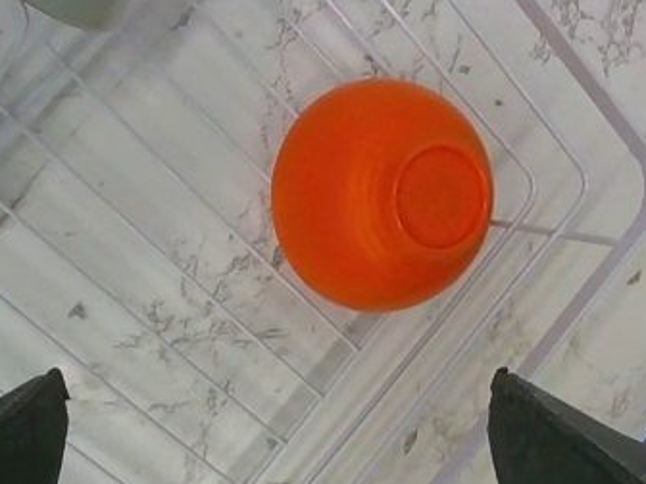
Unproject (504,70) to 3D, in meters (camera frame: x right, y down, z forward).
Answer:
(0.098, -0.093, 0.419)

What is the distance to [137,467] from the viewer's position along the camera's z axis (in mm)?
354

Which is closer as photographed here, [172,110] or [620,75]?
[172,110]

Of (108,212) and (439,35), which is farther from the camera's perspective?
(439,35)

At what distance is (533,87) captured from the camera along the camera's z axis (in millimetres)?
430

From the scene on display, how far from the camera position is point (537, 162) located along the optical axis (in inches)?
17.06

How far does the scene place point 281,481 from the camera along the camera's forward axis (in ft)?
1.256

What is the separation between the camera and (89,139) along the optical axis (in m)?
0.341

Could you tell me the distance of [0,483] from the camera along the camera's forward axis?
0.113m

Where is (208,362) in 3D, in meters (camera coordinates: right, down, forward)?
(-0.056, 0.059, 0.366)

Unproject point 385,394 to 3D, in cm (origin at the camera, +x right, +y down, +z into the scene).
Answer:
(3.4, 8.3, 40.3)

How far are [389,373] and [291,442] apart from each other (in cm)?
6.5

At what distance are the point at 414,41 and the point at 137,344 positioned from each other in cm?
20.9

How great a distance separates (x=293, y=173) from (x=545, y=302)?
7.34 inches

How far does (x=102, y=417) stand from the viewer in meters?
0.347

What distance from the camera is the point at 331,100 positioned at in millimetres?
343

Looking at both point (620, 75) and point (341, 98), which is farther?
point (620, 75)

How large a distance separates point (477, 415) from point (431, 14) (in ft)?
0.725

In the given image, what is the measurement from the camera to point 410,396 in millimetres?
410

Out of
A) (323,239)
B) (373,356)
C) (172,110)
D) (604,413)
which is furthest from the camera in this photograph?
(604,413)

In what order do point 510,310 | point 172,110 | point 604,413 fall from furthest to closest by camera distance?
point 604,413 → point 510,310 → point 172,110

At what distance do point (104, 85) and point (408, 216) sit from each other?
0.150 metres

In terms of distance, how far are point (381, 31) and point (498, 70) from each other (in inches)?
2.87
